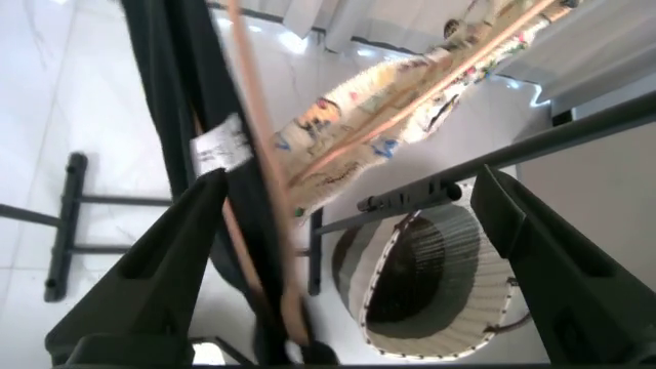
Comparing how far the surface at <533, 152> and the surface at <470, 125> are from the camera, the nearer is the surface at <533, 152>.
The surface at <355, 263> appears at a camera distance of 32.9 inches.
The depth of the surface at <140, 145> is 40.9 inches.
